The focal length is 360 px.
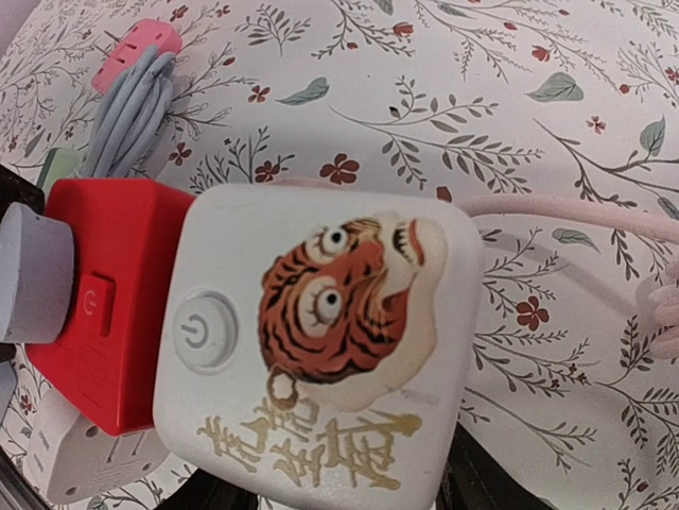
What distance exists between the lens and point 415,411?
48 millimetres

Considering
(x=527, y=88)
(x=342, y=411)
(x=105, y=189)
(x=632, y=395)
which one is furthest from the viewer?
(x=527, y=88)

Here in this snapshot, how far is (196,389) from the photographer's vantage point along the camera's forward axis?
5.7 cm

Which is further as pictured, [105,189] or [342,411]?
[105,189]

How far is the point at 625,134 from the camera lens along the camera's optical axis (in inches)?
5.45

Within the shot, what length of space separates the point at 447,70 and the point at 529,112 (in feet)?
0.153

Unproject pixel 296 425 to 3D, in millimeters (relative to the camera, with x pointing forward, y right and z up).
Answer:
(52, -7, -27)

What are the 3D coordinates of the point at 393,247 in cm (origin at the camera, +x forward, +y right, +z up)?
(5.3, 0.8, 0.1)

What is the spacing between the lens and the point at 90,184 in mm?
77

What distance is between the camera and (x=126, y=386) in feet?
0.208

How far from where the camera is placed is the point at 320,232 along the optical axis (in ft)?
0.185

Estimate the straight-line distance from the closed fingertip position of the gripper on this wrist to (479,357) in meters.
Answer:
0.070

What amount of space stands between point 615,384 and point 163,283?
173 mm

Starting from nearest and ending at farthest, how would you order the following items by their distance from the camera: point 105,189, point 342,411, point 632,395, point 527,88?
point 342,411 < point 105,189 < point 632,395 < point 527,88

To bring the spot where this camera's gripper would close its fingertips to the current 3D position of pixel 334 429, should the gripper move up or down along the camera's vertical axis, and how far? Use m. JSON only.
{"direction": "up", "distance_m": 0.026}

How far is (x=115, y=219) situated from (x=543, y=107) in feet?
0.597

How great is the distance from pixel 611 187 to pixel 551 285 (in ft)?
0.194

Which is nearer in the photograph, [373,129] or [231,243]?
[231,243]

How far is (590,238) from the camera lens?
0.441 ft

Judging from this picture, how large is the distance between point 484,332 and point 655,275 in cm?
9.1

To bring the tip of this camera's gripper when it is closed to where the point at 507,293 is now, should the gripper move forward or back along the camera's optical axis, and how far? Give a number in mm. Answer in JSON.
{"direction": "forward", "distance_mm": 45}

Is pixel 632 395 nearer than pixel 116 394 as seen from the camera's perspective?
No

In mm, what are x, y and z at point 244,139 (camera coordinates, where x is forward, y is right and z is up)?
(176, -50, 58)

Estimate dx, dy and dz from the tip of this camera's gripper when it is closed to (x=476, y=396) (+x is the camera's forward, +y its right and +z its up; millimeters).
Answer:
(39, 54, -5)

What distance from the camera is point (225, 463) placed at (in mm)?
54

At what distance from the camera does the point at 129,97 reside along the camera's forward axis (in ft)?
0.501

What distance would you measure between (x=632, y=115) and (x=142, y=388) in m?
0.234
